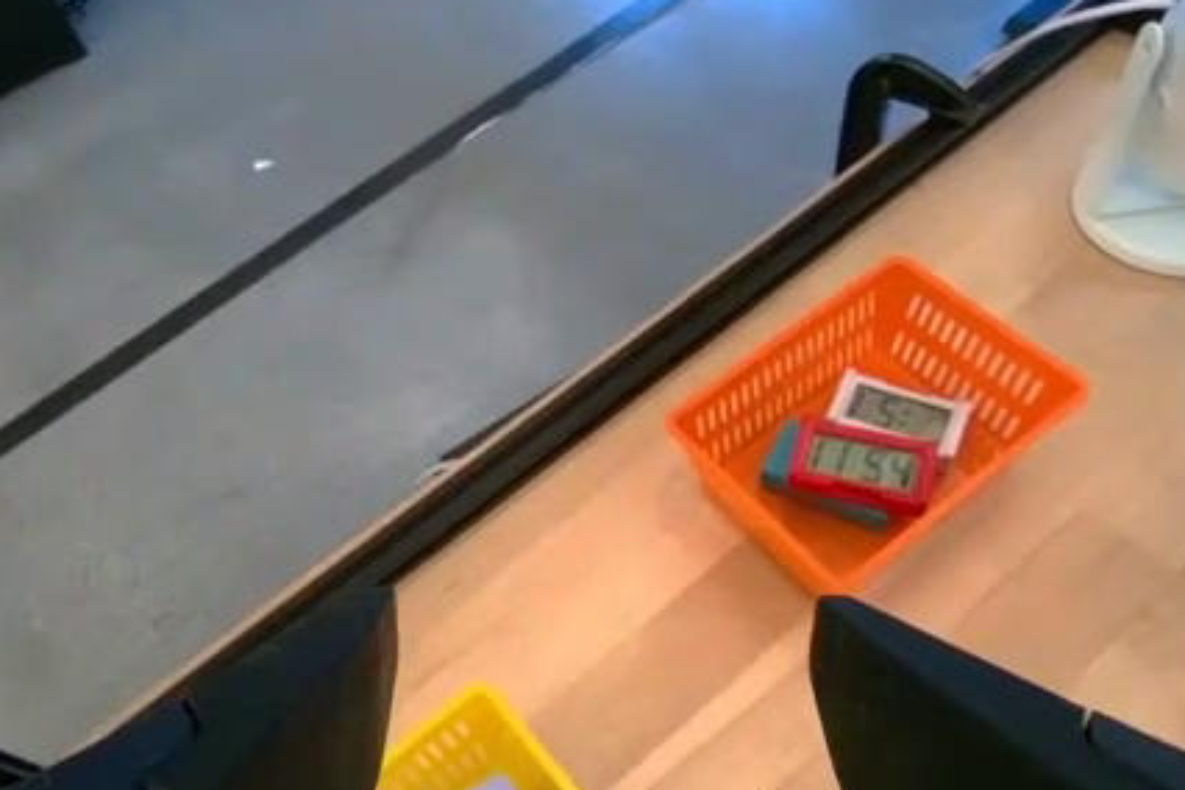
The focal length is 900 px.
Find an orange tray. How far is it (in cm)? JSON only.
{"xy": [902, 329], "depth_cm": 45.9}
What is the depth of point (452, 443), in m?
1.556
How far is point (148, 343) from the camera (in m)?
1.811
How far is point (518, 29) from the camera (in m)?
2.178
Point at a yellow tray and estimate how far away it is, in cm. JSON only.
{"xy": [474, 744], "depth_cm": 37.6}
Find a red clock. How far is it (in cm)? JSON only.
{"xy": [863, 465], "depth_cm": 41.5}
